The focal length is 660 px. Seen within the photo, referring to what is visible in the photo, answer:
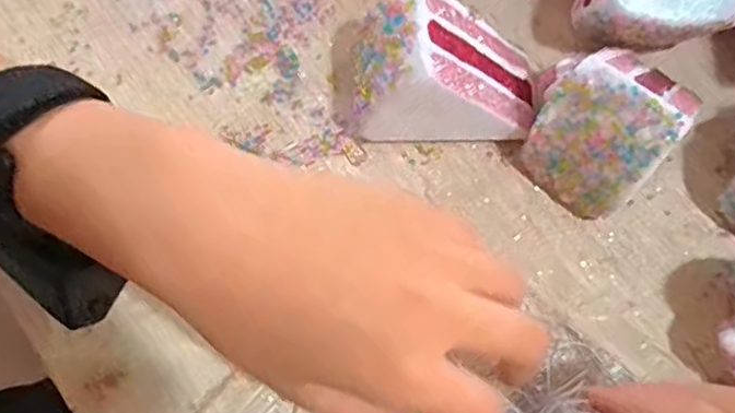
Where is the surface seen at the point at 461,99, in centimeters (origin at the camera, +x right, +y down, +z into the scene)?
(4.0, -4.5, 27.8)

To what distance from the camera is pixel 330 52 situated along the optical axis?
1.091 ft

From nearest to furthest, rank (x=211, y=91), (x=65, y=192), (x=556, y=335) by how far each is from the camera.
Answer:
(x=65, y=192) → (x=556, y=335) → (x=211, y=91)

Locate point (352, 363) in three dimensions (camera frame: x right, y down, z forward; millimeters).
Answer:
(-4, 48, 201)

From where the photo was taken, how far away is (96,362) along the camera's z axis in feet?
0.92

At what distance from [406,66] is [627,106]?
9.0cm

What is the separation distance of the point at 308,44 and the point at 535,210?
140 mm

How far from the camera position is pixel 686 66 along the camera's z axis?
1.115 feet

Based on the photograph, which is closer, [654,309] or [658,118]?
[658,118]

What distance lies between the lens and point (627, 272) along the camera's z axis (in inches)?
11.93

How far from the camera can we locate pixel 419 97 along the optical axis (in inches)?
10.79

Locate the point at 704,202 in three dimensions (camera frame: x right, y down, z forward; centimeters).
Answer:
(16.3, -0.2, 31.5)

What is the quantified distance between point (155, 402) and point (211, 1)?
19.7 cm

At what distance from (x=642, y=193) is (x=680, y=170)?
2.4cm

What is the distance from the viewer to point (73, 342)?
0.28 meters

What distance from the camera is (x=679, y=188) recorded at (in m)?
0.32

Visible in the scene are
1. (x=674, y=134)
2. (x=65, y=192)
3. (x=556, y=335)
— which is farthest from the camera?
(x=556, y=335)

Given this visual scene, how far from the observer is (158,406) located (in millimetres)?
277

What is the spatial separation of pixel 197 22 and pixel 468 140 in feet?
0.49

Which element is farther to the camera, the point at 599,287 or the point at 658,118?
the point at 599,287

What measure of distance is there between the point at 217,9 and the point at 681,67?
24.3 cm

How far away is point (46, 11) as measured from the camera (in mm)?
332

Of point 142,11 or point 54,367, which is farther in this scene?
point 142,11
